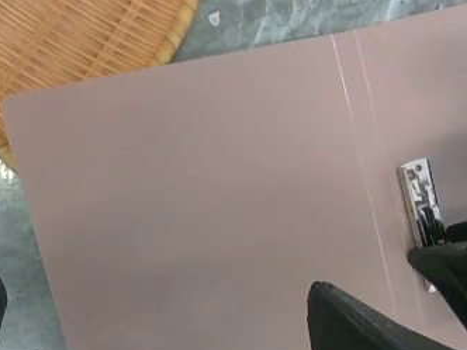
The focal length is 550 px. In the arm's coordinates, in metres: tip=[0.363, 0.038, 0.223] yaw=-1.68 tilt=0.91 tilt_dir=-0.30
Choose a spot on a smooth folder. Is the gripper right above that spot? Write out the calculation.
Smooth folder: pixel (199, 189)
Going straight down, the gripper lands at: (93, 258)
Offset right in the image: about 0.067 m
Offset up in the image: about 0.043 m
Image right, in the arm's axes = (cos(yaw), sin(yaw)) = (cos(-1.68), sin(-1.68)) = (-0.109, -0.994)
Image up, in the arm's axes = (-sin(yaw), cos(yaw)) = (0.994, -0.109)
Move = offset right * image right + offset up * image up = 0.067 * (-0.109, -0.994) + 0.043 * (0.994, -0.109) = (0.035, -0.071) m
New position = tip + move = (0.363, 0.038) + (0.035, -0.071) = (0.398, -0.033) m
Length of the move = sqrt(0.035^2 + (-0.071)^2) = 0.079 m
Lined up (within 0.02 m)? 0.079 >= 0.02, so no
